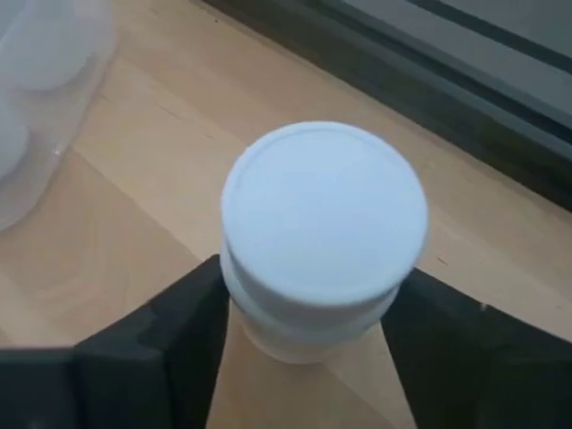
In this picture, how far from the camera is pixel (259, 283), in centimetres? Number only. 7.0
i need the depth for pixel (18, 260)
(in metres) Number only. 0.135
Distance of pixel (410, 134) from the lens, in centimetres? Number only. 16.4
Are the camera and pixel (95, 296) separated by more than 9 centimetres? yes
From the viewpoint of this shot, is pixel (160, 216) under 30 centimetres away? yes
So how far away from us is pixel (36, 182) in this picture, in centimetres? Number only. 14.5
